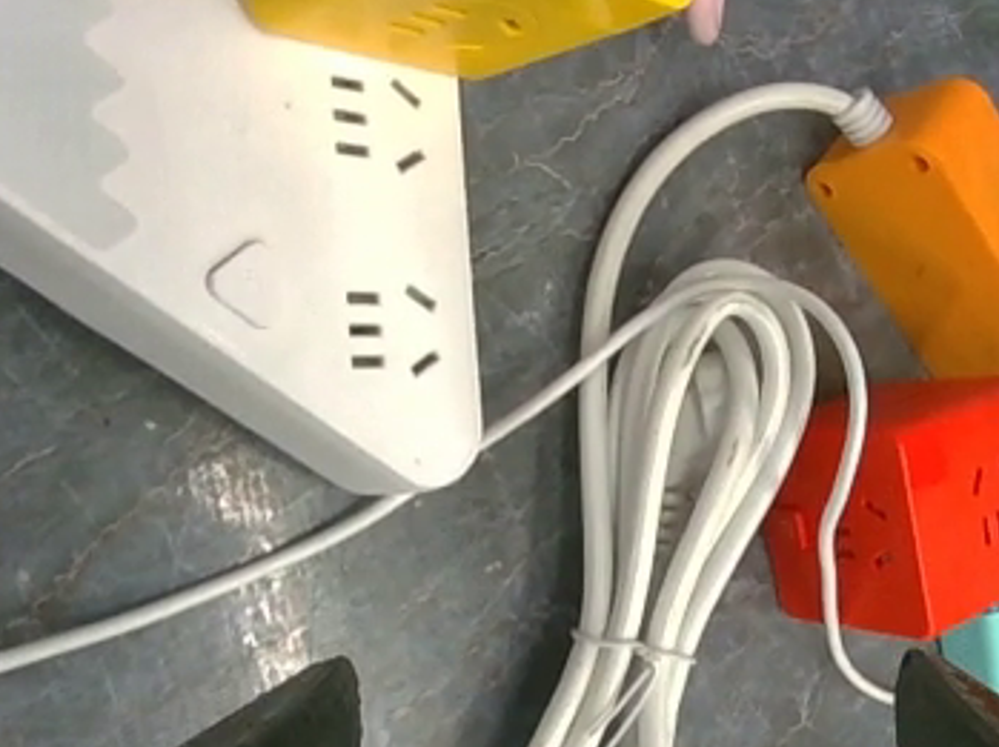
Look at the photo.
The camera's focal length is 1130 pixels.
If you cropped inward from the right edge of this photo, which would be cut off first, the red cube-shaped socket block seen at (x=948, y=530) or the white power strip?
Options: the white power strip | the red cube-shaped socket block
the red cube-shaped socket block
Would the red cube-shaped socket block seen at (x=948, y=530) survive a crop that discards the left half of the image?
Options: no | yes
yes
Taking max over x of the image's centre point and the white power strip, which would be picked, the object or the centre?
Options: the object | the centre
the centre
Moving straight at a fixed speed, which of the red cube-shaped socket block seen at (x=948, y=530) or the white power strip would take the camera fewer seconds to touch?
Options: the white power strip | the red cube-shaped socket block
the white power strip
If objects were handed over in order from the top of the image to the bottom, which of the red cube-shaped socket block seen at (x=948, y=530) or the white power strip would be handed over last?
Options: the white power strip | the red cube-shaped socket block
the red cube-shaped socket block
